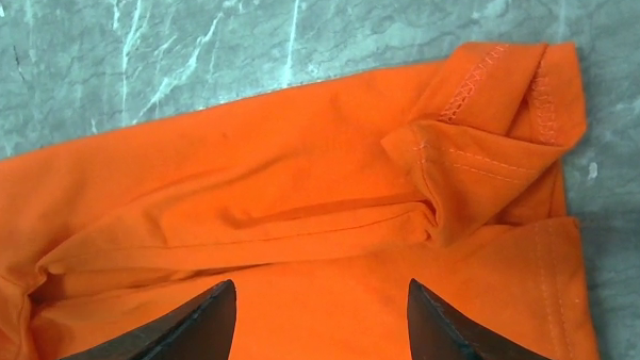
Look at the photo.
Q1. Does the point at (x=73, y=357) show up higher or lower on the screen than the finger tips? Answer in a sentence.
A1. The point at (x=73, y=357) is lower in the image.

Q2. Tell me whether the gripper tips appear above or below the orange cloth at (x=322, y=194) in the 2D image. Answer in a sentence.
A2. In the 2D image, the gripper tips are below the orange cloth at (x=322, y=194).

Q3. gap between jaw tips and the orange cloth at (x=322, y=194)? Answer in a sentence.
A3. That's about 3.4 inches.

